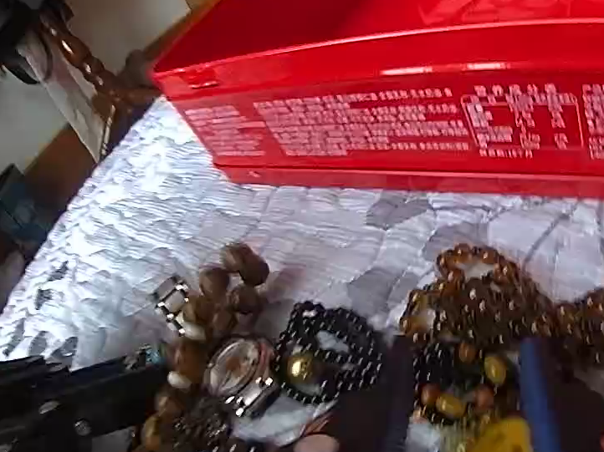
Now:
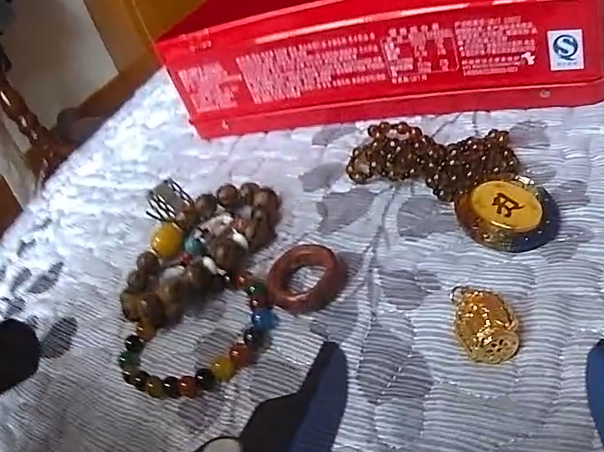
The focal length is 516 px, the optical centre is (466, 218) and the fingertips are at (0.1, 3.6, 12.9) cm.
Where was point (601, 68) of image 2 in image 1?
out of view
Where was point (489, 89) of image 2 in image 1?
out of view
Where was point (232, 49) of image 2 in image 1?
[247, 92]
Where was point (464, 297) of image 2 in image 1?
out of view
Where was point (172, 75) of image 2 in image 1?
[181, 111]
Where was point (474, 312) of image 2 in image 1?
out of view
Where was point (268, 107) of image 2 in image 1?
[306, 162]
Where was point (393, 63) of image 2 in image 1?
[481, 131]
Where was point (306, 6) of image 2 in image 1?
[349, 39]
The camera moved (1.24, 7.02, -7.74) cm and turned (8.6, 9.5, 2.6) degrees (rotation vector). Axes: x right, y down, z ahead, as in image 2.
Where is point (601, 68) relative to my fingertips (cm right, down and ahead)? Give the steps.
Match in image 1: out of view, so can't triangulate
Depth ≈ 22.3 cm
Right of the camera ≈ 6.2 cm
Down from the camera ≈ -6.9 cm
Offset = (right, down, depth) - fingertips = (6.2, -6.9, 22.3) - (0.1, 3.6, 12.9) = (6.1, -10.5, 9.4) cm
Would the fingertips close on that exact spot? no
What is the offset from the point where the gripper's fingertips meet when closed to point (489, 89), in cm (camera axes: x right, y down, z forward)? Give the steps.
Match in image 1: out of view, so can't triangulate
Depth ≈ 23.5 cm
Right of the camera = (x - centre x) × depth / focal length = (489 - 466) × 23.5 / 516 = 1.0 cm
Down from the camera = (y - centre y) × depth / focal length = (89 - 218) × 23.5 / 516 = -5.9 cm
Offset = (right, down, depth) - fingertips = (1.0, -5.9, 23.5) - (0.1, 3.6, 12.9) = (0.9, -9.5, 10.6) cm
Would the fingertips close on that exact spot? no
